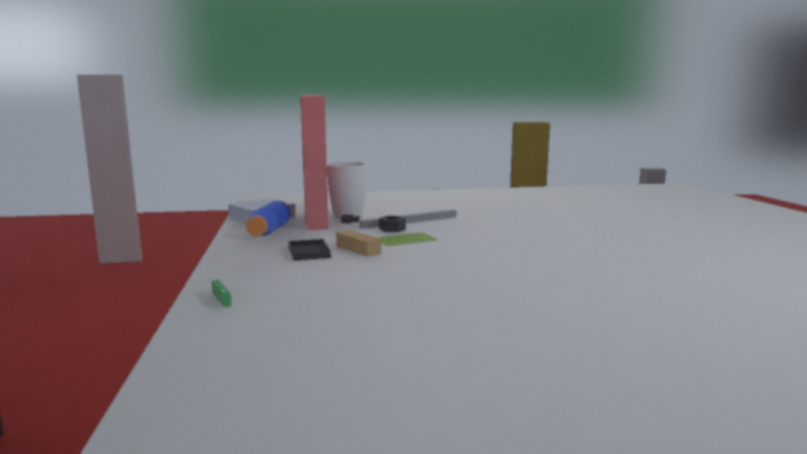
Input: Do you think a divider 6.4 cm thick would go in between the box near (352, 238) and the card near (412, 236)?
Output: Nope.
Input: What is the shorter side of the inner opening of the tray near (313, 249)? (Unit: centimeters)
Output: 4.6
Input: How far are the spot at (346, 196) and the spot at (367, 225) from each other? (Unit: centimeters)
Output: 8.4
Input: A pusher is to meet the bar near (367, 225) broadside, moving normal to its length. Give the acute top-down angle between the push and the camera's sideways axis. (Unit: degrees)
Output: 61
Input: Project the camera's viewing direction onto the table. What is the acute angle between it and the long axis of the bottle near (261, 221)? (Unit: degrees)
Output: 8
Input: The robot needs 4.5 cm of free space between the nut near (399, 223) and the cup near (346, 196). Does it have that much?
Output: Yep.
